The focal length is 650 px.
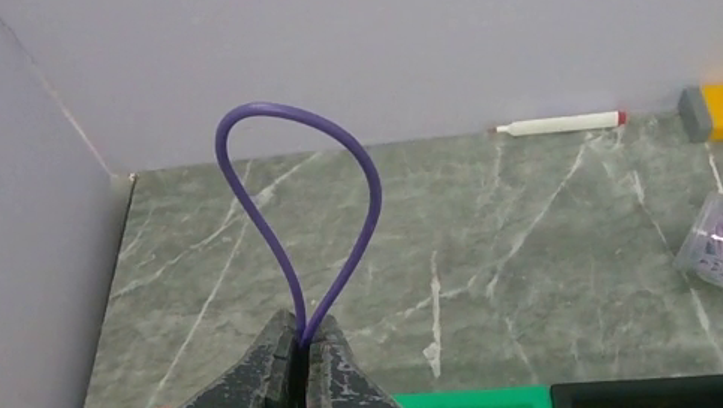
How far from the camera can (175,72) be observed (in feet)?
1.768

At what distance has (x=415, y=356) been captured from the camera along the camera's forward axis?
0.470 metres

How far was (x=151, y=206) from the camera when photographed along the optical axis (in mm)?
598

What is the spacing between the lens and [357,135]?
58.8 cm

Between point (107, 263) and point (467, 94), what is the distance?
36.6cm

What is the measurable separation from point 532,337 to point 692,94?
0.801 ft

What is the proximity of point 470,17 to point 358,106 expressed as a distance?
0.402 feet

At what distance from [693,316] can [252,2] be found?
1.273 ft

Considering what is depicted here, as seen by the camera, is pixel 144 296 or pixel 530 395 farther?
pixel 144 296

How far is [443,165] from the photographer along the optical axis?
0.567 meters

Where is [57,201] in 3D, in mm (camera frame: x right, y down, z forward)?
(-259, -2, 540)

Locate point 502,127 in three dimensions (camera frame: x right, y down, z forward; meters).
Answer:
(0.121, -0.065, 0.573)

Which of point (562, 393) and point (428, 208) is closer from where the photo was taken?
point (562, 393)

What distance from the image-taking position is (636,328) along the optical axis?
45.6cm

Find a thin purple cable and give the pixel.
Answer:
(298,189)

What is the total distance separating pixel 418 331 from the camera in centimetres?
48.2

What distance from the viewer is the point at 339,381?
9.7cm

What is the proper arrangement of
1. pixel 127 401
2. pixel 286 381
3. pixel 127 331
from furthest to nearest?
pixel 127 331
pixel 127 401
pixel 286 381
